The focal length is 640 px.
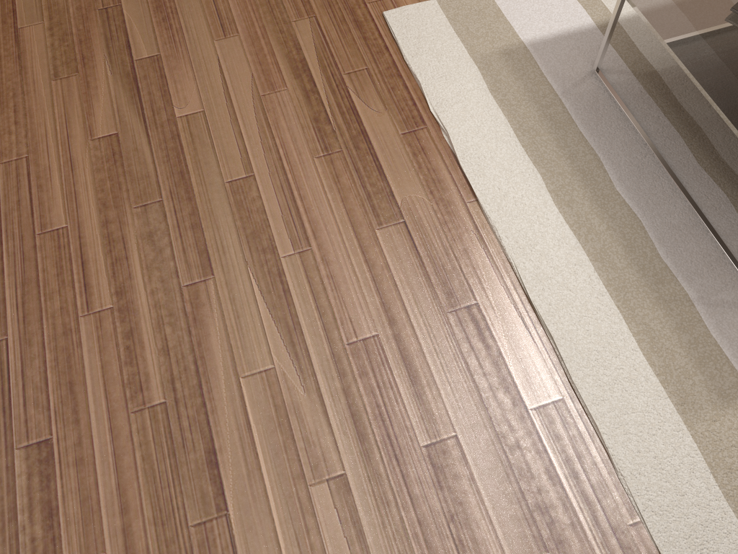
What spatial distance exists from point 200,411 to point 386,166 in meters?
0.82

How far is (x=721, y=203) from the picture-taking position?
1.67 meters

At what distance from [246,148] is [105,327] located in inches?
24.8

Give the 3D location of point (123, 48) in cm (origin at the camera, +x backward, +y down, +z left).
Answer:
(-205, -73, 79)

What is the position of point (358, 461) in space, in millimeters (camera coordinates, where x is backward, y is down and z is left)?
(-1388, 400, 23)

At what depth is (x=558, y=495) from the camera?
134cm

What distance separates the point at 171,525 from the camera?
4.38 ft

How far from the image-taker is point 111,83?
1972mm

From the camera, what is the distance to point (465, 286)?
159cm

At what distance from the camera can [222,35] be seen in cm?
206

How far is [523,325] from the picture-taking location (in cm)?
153

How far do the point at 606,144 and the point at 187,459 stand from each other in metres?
1.37

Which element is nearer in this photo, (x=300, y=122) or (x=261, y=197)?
(x=261, y=197)

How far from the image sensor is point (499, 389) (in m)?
1.46

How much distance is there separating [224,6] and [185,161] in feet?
2.16

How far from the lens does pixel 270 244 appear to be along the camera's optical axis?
1666 mm

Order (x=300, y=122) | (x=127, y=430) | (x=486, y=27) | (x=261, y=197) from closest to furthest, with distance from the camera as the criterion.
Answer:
(x=127, y=430)
(x=261, y=197)
(x=300, y=122)
(x=486, y=27)

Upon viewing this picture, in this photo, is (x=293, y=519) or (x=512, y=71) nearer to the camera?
(x=293, y=519)

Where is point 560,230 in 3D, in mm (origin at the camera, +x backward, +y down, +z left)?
(-1650, -120, -494)

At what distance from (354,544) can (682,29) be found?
4.82 feet

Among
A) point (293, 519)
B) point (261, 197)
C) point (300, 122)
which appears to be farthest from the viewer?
point (300, 122)

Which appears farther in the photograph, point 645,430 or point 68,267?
point 68,267

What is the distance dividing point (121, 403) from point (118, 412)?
0.07 ft
